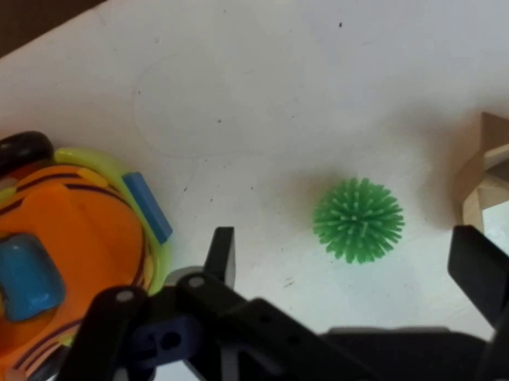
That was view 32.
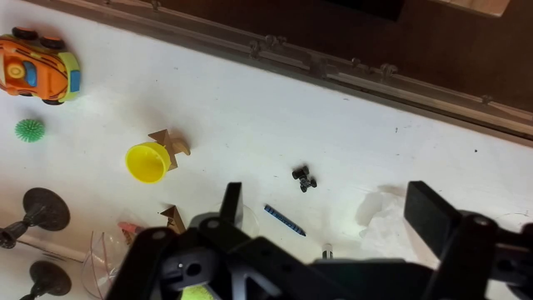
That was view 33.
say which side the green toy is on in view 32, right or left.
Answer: right
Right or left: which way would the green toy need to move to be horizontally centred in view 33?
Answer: right
